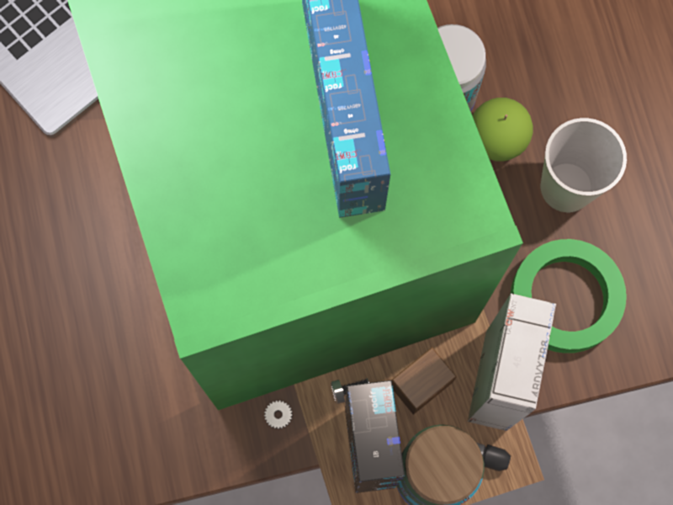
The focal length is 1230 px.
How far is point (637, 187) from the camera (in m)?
1.257
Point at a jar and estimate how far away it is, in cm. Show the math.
Pixel: (441, 467)
Edges: (403, 465), (483, 465)
Apparent size = 483 − 403 = 80 px
Actual size ≈ 6.8 cm
Distance from the camera = focal length × actual size ÷ apparent size = 1230 × 6.8 ÷ 80 = 104.5 cm
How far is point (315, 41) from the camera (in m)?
0.867
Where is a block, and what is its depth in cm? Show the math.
Pixel: (422, 380)
Edges: (400, 398), (444, 362)
Apparent size = √((444 − 400)² + (398 − 362)²) = 57 px
Actual size ≈ 5.4 cm
Distance from the camera = focal length × actual size ÷ apparent size = 1230 × 5.4 ÷ 57 = 116.5 cm
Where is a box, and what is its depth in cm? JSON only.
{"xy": [373, 437], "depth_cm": 102.6}
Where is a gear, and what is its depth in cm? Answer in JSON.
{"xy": [283, 419], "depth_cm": 118.8}
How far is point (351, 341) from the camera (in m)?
1.076
